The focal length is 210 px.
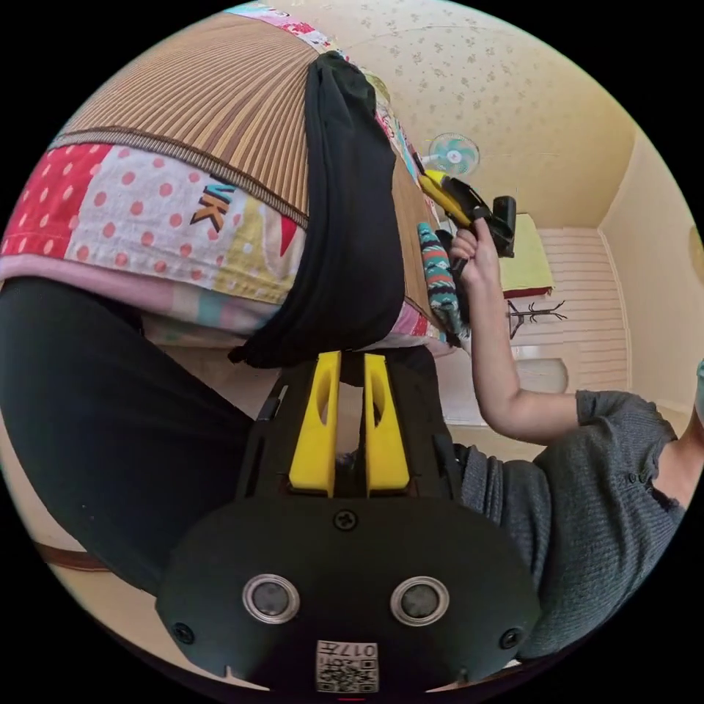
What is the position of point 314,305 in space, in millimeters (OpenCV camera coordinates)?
(-56, -75, 272)

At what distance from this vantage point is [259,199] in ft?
0.507

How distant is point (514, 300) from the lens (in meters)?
2.147

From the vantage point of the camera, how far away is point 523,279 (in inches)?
74.33

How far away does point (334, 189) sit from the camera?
0.223 metres

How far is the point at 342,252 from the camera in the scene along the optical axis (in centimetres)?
25.7

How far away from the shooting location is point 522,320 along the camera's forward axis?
2126 mm

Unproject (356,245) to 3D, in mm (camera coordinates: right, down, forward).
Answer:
(1, -169, 276)

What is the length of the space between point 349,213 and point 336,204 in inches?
1.05

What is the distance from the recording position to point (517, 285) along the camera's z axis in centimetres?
194.5

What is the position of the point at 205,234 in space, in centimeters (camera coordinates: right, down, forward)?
(-13.0, -10.9, 13.0)

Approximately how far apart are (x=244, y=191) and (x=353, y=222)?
168 millimetres

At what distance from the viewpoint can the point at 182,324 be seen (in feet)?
0.621

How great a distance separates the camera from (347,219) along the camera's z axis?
0.816 ft
